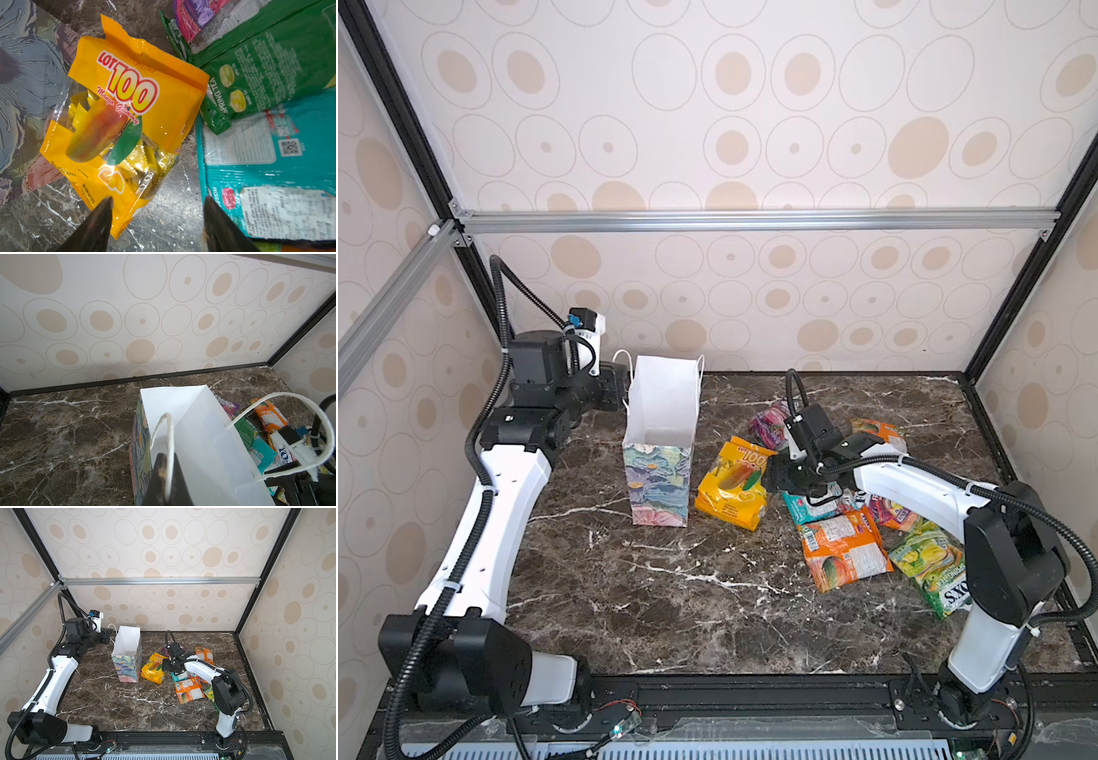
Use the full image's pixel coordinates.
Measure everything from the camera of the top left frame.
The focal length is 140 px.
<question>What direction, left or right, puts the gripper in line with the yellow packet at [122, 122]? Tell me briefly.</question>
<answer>It's left for the yellow packet at [122, 122].</answer>
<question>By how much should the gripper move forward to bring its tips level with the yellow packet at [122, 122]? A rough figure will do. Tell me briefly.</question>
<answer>2in or so.</answer>
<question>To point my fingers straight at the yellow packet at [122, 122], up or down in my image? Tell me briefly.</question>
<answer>Move up in the image.</answer>
